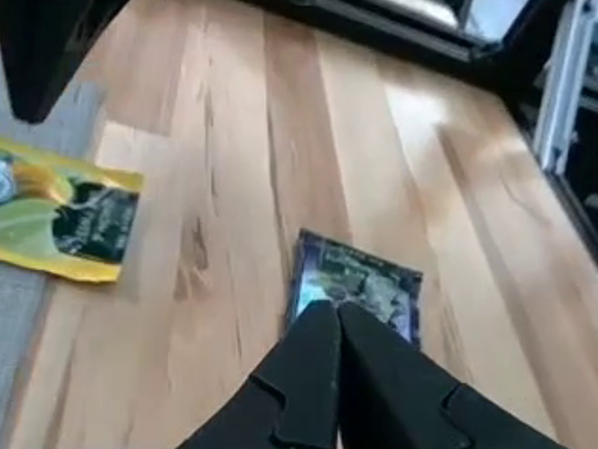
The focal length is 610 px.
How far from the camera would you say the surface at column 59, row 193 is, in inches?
10.2 in
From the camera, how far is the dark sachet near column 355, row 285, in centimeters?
28.9 cm
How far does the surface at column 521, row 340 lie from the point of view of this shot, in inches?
12.4 in
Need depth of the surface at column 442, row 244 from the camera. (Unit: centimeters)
35.0 cm
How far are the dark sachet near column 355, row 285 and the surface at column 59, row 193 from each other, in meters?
0.139 m
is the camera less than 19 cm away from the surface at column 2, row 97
no
